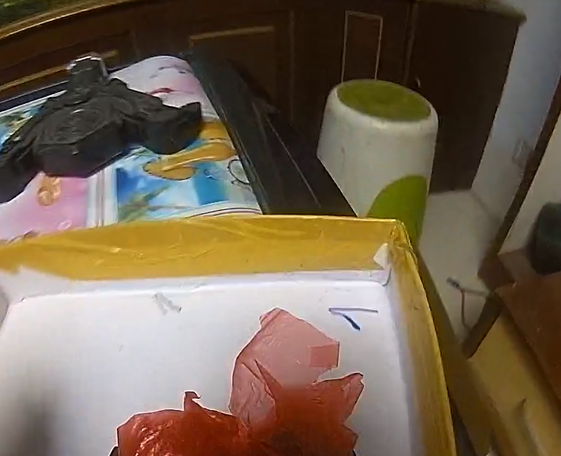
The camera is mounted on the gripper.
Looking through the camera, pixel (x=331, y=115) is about 103.8 centimeters away.
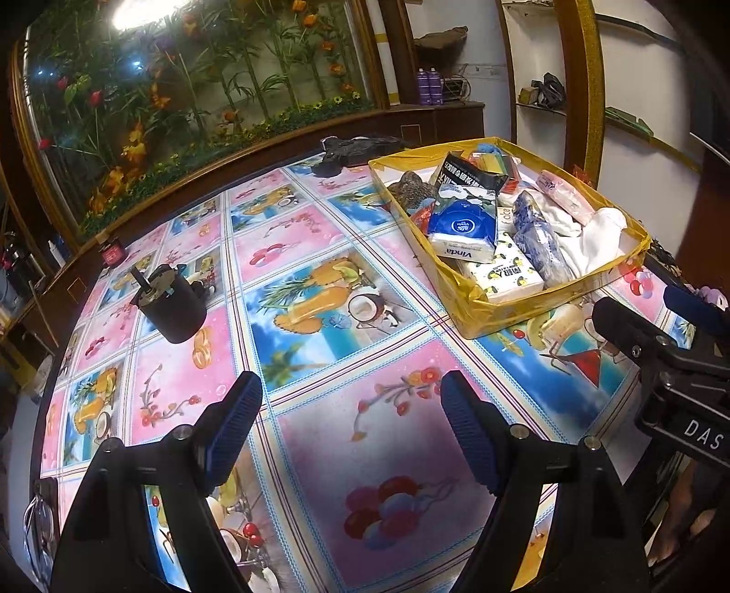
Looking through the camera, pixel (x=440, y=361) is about 18.4 centimeters away.
